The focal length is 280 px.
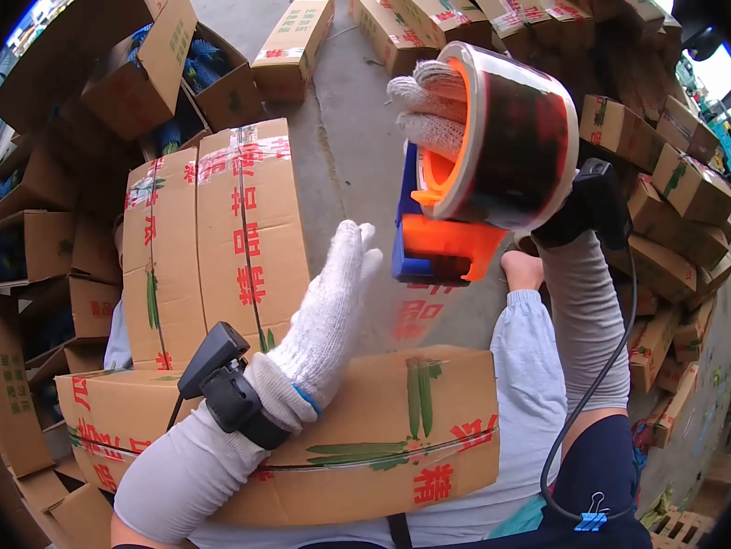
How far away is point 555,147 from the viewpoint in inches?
3.17

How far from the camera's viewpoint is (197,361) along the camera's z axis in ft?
0.600

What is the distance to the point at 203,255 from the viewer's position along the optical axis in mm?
344

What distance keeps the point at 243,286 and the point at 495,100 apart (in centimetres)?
34.7

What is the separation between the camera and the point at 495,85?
0.074 m

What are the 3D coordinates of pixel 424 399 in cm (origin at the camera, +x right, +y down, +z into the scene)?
(5.2, 10.9, 22.4)

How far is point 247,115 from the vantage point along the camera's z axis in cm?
60.1

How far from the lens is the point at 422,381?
0.228 m

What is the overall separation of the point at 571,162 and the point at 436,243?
105mm

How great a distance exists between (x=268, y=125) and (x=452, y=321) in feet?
1.847

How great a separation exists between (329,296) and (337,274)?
17 millimetres

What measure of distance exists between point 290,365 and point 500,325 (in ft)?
1.790

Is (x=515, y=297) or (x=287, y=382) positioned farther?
(x=515, y=297)

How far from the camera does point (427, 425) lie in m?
0.218

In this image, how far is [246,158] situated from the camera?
0.371 metres

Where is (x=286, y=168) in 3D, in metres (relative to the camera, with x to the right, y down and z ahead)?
(-0.115, -0.156, 0.380)

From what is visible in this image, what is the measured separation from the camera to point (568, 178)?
0.287 feet

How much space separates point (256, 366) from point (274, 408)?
1.19 inches

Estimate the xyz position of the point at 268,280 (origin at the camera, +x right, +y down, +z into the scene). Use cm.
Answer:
(-12.6, 0.7, 35.0)
